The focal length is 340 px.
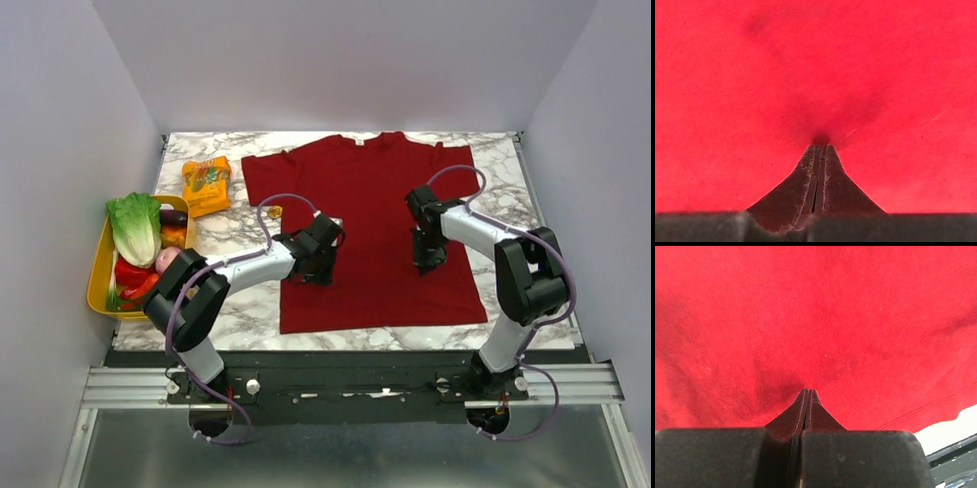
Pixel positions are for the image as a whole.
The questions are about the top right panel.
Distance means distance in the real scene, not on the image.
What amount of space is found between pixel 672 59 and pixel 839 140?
0.244 ft

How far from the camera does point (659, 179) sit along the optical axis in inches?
6.78

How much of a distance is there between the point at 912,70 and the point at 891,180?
0.062m

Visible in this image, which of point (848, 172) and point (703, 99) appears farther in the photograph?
point (848, 172)

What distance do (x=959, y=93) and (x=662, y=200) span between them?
154 millimetres

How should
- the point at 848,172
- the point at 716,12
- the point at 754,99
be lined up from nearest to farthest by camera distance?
1. the point at 716,12
2. the point at 754,99
3. the point at 848,172

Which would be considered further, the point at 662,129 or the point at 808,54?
the point at 662,129

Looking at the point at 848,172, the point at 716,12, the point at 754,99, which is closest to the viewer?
the point at 716,12

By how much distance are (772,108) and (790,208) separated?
0.066 m

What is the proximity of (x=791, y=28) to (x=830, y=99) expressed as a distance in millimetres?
34

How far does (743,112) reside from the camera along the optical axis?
144 mm

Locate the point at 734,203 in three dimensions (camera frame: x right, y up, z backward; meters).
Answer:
(-0.043, -0.043, -0.183)

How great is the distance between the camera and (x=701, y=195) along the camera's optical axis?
0.180 m

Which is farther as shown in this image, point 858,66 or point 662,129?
point 662,129

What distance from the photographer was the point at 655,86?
5.36 inches

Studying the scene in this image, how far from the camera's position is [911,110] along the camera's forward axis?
0.462 ft

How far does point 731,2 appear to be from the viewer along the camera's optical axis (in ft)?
0.373

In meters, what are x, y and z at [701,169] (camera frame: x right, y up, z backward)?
(-0.054, -0.023, -0.167)

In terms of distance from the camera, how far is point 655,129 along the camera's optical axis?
0.494ft

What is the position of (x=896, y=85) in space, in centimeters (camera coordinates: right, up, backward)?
(3.2, 1.4, -13.3)

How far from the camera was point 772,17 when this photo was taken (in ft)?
0.382

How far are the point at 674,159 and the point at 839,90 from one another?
85 millimetres

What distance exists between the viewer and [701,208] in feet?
0.612
